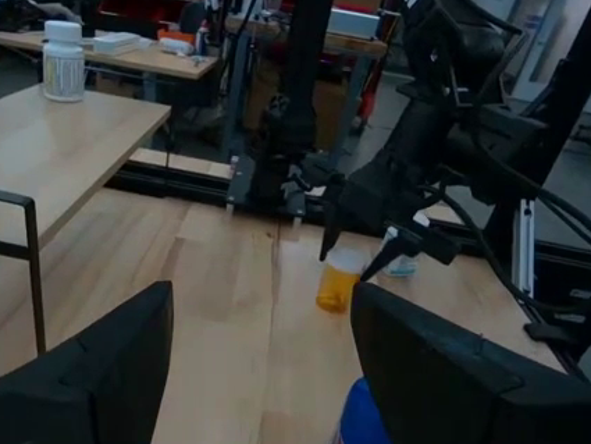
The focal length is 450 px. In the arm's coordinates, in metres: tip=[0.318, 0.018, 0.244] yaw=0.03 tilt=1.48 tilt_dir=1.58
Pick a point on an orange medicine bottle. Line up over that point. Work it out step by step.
Orange medicine bottle: pixel (339, 280)
Where the gripper would land: below the picture
Offset right in the picture ≈ 0.142 m
Offset up in the picture ≈ 0.340 m
Picture right, in the arm's axes = (cos(yaw), sin(yaw)) = (cos(0.03), sin(0.03)) = (1.000, 0.030)
Picture up, in the arm's axes = (-sin(yaw), cos(yaw)) = (-0.030, 1.000)
Move = offset right · picture right + offset up · picture up = 0.142 · (1.000, 0.030) + 0.340 · (-0.030, 1.000) = (0.132, 0.344) m
Goal = tip + move = (0.318, 0.018) + (0.132, 0.344) = (0.450, 0.362) m
Length of the move = √(0.132² + 0.344²) = 0.368 m
Lined up already (within 0.02 m)? 0.368 ≥ 0.02, so no
